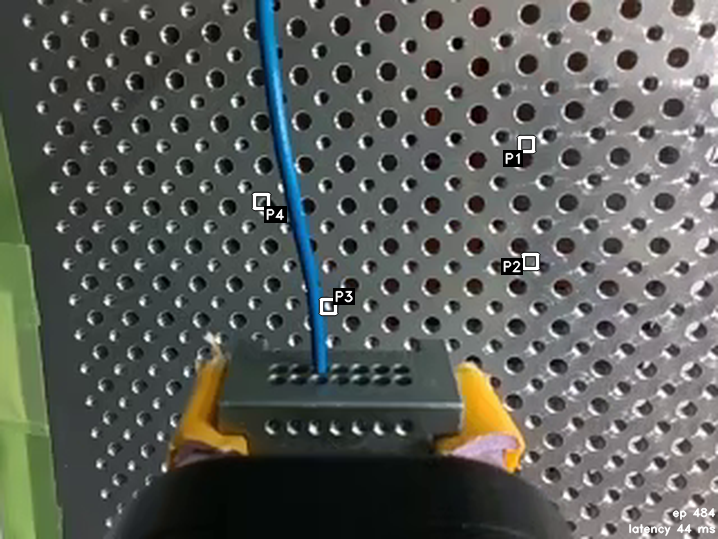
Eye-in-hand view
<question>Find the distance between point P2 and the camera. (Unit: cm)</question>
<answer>32.1 centimetres.</answer>
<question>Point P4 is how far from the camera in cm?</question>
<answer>33.0 centimetres.</answer>
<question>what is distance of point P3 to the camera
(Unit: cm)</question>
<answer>34.1 centimetres.</answer>
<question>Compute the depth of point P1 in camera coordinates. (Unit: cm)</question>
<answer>30.6 centimetres.</answer>
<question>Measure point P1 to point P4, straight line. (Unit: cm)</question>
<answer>12.6 centimetres.</answer>
